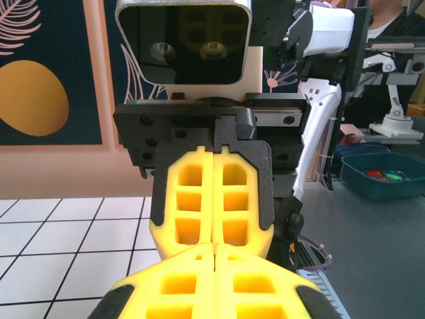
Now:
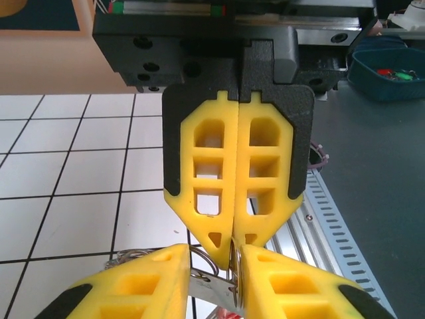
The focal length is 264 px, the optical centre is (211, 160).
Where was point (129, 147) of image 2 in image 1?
[135, 249]
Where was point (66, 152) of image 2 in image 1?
[73, 254]
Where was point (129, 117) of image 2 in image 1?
[137, 219]
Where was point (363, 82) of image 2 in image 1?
[356, 183]
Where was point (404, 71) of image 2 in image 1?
[392, 172]
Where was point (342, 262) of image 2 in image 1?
out of view
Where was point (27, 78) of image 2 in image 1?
[49, 183]
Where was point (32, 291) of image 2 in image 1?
out of view
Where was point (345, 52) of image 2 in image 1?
moved
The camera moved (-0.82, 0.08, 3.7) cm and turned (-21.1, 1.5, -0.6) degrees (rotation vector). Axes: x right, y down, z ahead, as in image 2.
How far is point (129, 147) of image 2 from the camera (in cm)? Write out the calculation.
Same point in image 1: (135, 249)
Lens distortion: small
Corrected for the turn = (135, 249) rotated by (21.1, -1.5, 0.6) degrees = (131, 148)
Shift in x = 131 - 129 = 2 px, too small to triangulate
Estimated depth ≈ 47.6 cm
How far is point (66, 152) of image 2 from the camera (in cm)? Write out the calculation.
Same point in image 1: (73, 254)
Lens distortion: small
Corrected for the turn = (73, 254) rotated by (21.1, -1.5, 0.6) degrees = (72, 152)
Shift in x = 72 - 66 = 6 px, too small to triangulate
Estimated depth ≈ 45.9 cm
